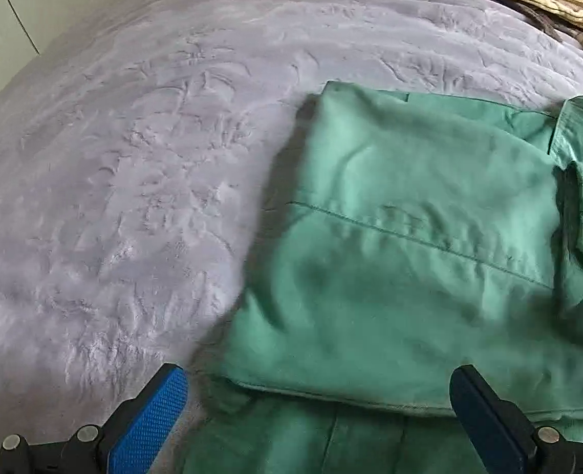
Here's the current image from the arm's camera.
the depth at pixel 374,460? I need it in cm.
About 11.0 centimetres.
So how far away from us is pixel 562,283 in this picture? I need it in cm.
Maybe 13.5 centimetres.
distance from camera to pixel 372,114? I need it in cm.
It's roughly 20.2 centimetres from the lens.
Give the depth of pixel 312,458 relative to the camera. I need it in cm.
11.5 centimetres, roughly.
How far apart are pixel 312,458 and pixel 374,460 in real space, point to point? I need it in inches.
It comes to 1.1 inches.
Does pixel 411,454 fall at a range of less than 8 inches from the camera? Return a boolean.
true
